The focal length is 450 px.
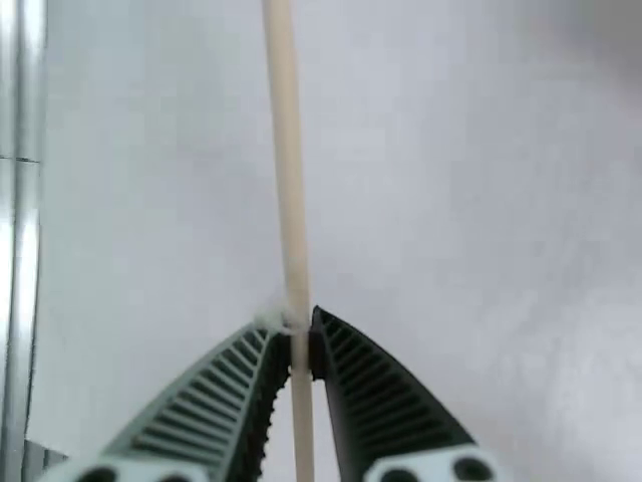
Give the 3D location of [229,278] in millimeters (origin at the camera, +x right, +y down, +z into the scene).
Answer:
(-66, 18, 316)

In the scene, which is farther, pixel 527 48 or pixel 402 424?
pixel 527 48

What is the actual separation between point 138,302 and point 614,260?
0.314 m

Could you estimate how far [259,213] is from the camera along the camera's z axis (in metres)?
0.305

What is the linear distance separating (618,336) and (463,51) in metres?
0.173

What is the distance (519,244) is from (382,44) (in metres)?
0.138

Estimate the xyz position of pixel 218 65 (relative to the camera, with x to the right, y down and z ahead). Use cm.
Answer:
(-7.0, -12.5, 30.4)

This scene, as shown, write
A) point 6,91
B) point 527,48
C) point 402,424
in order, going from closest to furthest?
point 402,424 < point 527,48 < point 6,91

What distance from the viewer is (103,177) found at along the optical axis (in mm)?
345

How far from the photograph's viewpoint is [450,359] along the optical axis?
0.890ft

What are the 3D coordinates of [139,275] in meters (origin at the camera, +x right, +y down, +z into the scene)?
(-0.137, 0.017, 0.340)

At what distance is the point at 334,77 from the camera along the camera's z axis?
276mm

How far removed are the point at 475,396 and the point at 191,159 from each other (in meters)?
0.243

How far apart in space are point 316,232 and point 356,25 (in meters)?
0.125

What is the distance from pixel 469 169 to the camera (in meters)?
0.255

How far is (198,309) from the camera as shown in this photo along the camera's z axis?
32.5 cm

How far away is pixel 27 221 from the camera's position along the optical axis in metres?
0.348

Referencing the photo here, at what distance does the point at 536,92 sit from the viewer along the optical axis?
0.238m

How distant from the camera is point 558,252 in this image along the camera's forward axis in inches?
9.61

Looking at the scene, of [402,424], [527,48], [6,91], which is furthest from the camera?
[6,91]

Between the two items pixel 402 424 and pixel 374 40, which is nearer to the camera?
pixel 402 424

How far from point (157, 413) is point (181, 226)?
255 millimetres
